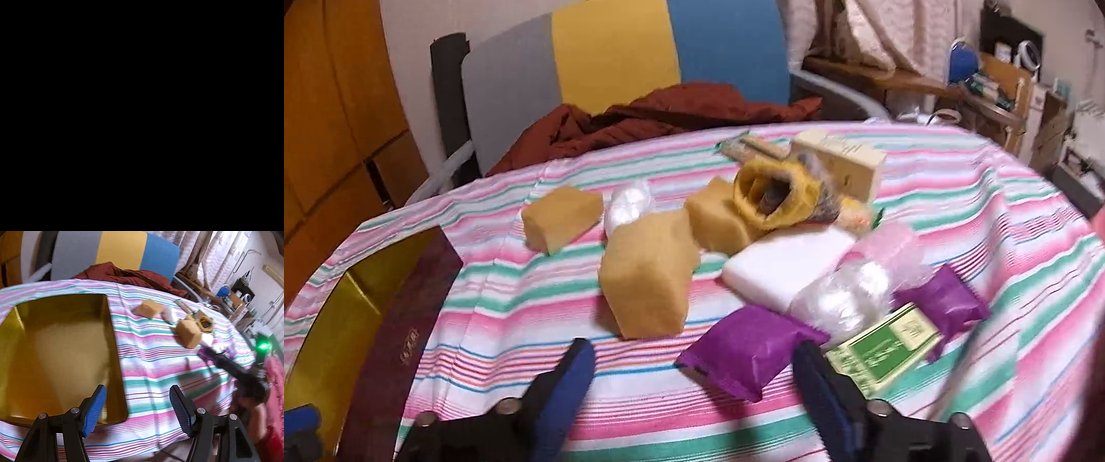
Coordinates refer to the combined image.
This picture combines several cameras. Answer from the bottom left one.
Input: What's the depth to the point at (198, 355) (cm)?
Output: 30.7 centimeters
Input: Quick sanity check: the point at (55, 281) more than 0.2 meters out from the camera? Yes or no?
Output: yes
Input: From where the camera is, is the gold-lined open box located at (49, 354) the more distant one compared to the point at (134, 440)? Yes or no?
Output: yes
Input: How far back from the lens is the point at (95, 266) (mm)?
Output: 494 millimeters
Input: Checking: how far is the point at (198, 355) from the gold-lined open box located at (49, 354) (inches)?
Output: 14.0 inches
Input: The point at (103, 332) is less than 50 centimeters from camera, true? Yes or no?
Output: yes
